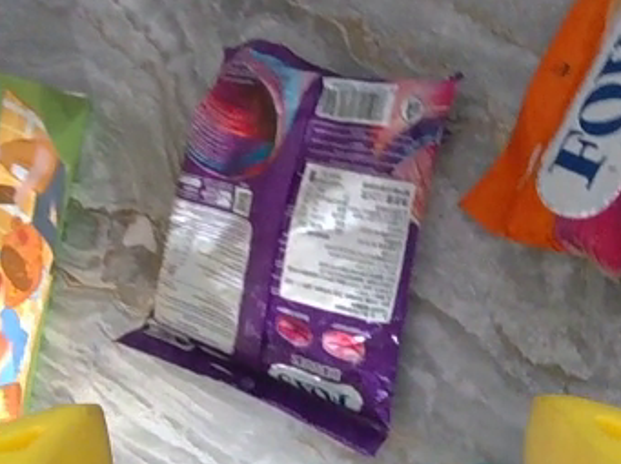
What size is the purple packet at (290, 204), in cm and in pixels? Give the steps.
Actual size ≈ 14.6 cm
Edges: (253, 393), (318, 68)
Size in the image = √((318 − 253)² + (393 − 68)²) = 331 px
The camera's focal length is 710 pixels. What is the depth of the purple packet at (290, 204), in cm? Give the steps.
Distance from the camera = focal length × actual size / size in the image = 710 × 14.6 / 331 = 31.3 cm
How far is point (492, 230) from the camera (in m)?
0.289
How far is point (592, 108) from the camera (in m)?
0.265
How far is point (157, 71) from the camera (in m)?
0.387
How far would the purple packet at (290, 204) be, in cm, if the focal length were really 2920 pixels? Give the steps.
Distance from the camera = focal length × actual size / size in the image = 2920 × 14.6 / 331 = 128.8 cm
